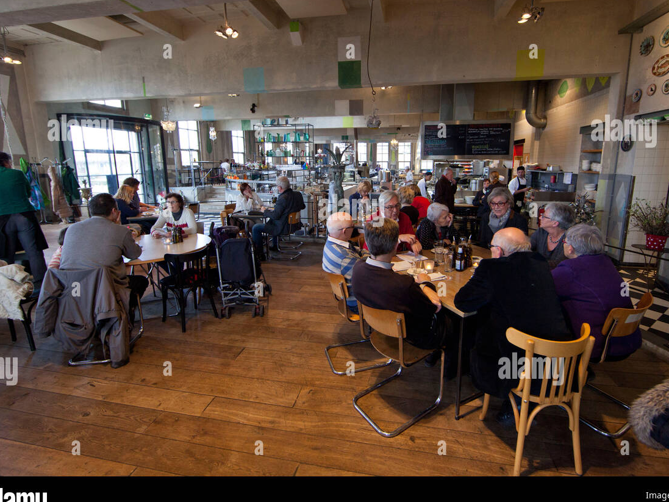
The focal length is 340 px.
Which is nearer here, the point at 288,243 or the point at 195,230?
the point at 195,230

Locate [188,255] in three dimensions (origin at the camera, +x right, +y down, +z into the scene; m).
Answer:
(-1.50, 0.04, 3.57)

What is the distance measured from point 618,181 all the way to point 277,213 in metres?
5.43

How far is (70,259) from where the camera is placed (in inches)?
110

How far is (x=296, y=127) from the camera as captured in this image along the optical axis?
34.3 feet

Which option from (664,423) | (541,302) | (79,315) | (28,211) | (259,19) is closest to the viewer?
(664,423)

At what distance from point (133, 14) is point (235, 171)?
8.48m

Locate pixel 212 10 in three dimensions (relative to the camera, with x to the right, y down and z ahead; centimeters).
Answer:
(-195, -389, 540)

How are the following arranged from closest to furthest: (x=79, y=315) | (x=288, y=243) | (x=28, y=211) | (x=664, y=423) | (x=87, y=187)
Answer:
(x=664, y=423) → (x=79, y=315) → (x=28, y=211) → (x=288, y=243) → (x=87, y=187)

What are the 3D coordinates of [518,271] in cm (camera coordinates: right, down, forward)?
(98, 11, 174)

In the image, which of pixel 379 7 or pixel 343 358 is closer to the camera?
pixel 343 358

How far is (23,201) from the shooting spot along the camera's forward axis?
4.16 metres

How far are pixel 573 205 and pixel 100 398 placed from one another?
6.77 meters

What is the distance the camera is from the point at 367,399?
8.10 ft

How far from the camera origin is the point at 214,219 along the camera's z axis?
9.82 m

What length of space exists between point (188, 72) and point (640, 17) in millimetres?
6977

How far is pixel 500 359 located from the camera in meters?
1.86

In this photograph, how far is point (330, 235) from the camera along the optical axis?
295 centimetres

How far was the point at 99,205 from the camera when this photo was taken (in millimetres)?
2898

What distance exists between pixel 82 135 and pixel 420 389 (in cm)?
1189

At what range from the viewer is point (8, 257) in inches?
167

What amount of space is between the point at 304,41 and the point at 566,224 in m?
5.00

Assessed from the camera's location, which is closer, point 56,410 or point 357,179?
point 56,410
